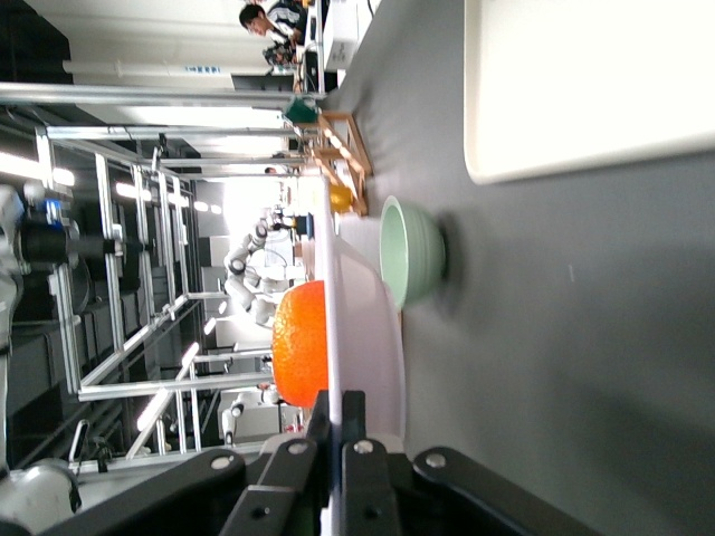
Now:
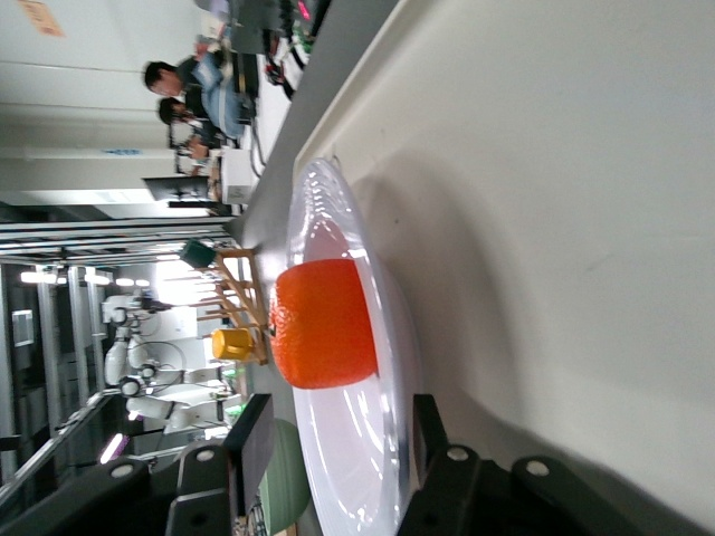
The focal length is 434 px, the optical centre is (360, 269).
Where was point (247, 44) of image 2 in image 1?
out of view
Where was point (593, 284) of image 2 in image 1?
out of view
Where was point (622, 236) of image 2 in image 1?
out of view
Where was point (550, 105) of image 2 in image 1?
out of view
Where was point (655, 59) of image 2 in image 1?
out of view
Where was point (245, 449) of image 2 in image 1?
on the gripper
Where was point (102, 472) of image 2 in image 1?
on the gripper
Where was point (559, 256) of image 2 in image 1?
out of view
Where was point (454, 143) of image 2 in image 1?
out of view
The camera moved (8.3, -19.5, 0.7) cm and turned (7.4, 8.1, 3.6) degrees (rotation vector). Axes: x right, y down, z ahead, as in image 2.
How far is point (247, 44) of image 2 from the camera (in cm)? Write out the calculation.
Same point in image 1: out of view, so can't triangulate
Depth by eye ≈ 52.6 cm
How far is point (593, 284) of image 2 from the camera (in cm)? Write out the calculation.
Same point in image 1: out of view, so can't triangulate
Depth by eye ≈ 10.9 cm
